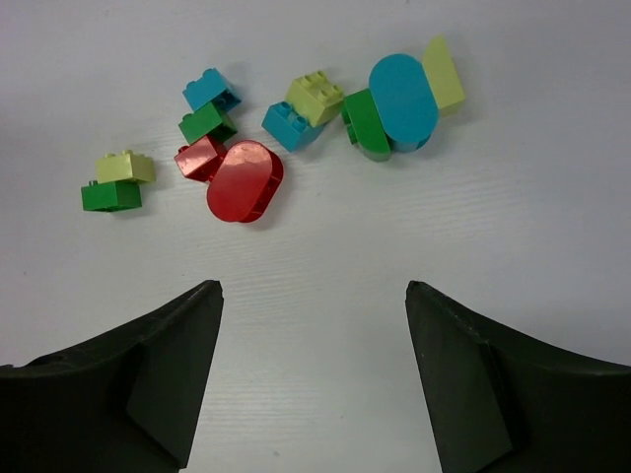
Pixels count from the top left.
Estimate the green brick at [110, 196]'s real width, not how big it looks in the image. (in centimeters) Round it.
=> roughly 2 cm
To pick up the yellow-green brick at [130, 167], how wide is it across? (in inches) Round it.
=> Maybe 1 in.
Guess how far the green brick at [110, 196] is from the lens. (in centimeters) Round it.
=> Its depth is about 30 cm.
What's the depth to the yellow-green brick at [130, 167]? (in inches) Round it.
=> Somewhere near 12 in.
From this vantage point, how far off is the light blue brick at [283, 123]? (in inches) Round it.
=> The camera is 11 in from the light blue brick at [283, 123].
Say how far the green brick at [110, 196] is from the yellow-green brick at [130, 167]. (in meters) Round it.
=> About 0.03 m, straight-line.
